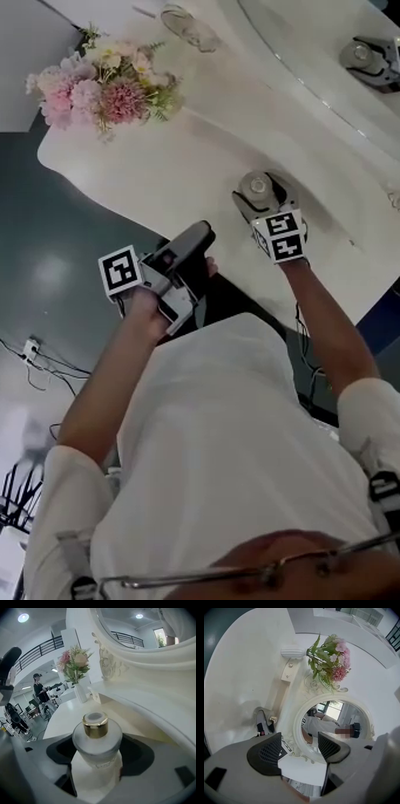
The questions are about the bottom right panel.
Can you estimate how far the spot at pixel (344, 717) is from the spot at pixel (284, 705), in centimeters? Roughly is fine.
41 centimeters

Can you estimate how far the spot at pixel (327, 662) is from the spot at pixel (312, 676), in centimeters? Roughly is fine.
20 centimeters

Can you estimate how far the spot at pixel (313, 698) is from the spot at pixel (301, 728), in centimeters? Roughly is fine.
22 centimeters

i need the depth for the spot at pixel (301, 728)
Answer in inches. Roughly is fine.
15 inches

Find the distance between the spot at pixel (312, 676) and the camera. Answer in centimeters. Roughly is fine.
36 centimeters

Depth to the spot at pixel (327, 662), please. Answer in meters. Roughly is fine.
0.17 meters

